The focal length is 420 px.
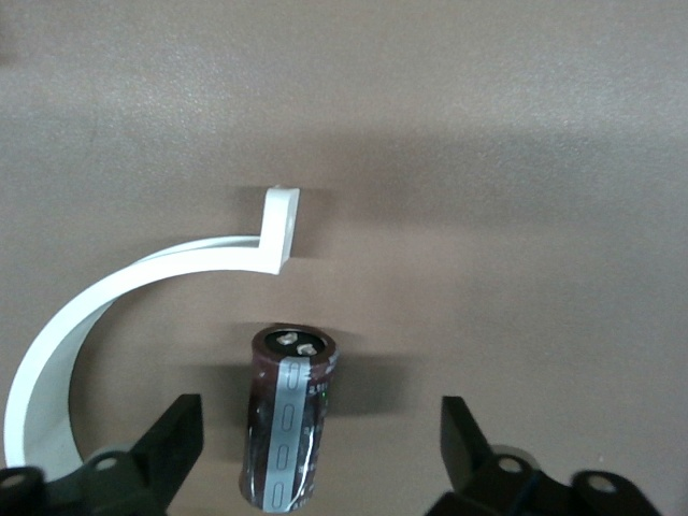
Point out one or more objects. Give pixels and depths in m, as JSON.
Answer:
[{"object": "electrolytic capacitor", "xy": [289, 417], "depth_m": 0.138}]

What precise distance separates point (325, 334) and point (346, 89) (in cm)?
8.7

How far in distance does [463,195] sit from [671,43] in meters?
0.082

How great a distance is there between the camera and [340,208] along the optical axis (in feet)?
0.485

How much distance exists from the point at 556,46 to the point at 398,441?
160 mm

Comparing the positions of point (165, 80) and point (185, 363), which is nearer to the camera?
point (165, 80)

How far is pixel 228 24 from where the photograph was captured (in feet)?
0.428

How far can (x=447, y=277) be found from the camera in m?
0.157

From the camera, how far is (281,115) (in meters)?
0.138

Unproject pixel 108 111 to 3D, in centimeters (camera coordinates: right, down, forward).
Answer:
(-7.9, -5.0, 13.6)

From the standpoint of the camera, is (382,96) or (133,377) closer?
(382,96)

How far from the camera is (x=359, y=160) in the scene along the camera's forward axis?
14.3 centimetres

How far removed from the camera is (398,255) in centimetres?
15.3

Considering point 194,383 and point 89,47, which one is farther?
point 194,383

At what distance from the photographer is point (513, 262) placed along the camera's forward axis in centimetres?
15.6

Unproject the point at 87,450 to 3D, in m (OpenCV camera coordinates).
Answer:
(-0.108, 0.078, 0.171)

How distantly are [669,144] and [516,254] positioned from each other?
0.064m

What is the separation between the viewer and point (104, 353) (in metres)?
0.160
